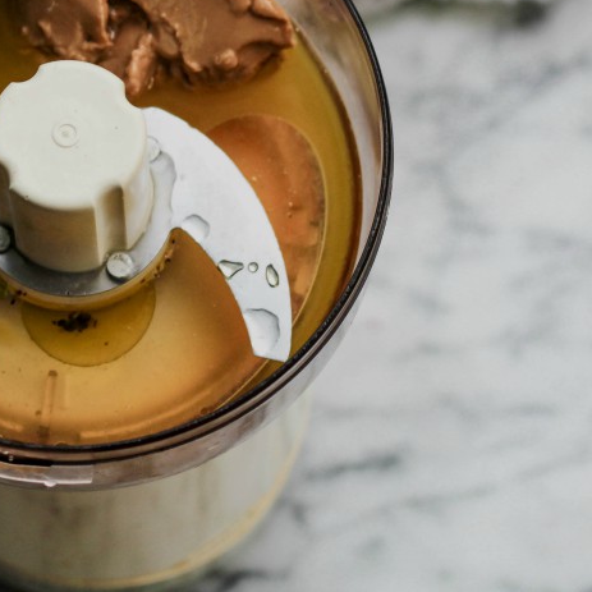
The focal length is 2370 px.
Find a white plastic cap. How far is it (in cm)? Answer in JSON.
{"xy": [69, 165], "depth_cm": 56.5}
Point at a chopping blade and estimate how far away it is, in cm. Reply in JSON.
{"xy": [179, 203], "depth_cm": 60.3}
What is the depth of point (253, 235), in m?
0.600
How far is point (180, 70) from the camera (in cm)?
62.8
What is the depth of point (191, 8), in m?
0.625
